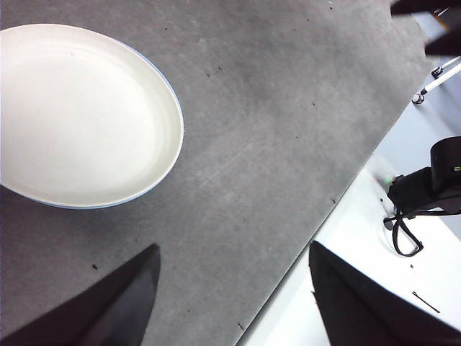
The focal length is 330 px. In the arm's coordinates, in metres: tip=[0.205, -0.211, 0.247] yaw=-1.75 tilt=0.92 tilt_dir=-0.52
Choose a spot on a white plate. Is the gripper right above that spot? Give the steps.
White plate: pixel (80, 116)
Spot straight below the gripper: (141, 309)
Error right in the image ≈ -0.087 m
Error up in the image ≈ 0.172 m
Image right, in the arm's axes = (cos(yaw), sin(yaw)) = (cos(-1.75), sin(-1.75)) = (-0.178, -0.984)
Image up, in the arm's axes = (-sin(yaw), cos(yaw)) = (0.984, -0.178)
Move = error right × image right + error up × image up = -0.087 × (-0.178, -0.984) + 0.172 × (0.984, -0.178) = (0.185, 0.055) m
Target = tip + move = (0.205, -0.211) + (0.185, 0.055) = (0.390, -0.156) m
Distance to move = √(0.185² + 0.055²) = 0.193 m
Lined up (within 0.02 m)? 0.193 ≥ 0.02, so no
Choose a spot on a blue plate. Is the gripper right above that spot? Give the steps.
Blue plate: pixel (155, 184)
Spot straight below the gripper: (141, 309)
Error right in the image ≈ -0.009 m (as if seen from straight overhead; perspective puts the point's pixel right of the landing spot)
Error up in the image ≈ 0.102 m
Image right, in the arm's axes = (cos(yaw), sin(yaw)) = (cos(-1.75), sin(-1.75)) = (-0.178, -0.984)
Image up, in the arm's axes = (-sin(yaw), cos(yaw)) = (0.984, -0.178)
Move = error right × image right + error up × image up = -0.009 × (-0.178, -0.984) + 0.102 × (0.984, -0.178) = (0.102, -0.009) m
Target = tip + move = (0.205, -0.211) + (0.102, -0.009) = (0.307, -0.220) m
Distance to move = √(0.102² + (-0.009)²) = 0.102 m
Lined up (within 0.02 m)? 0.102 ≥ 0.02, so no
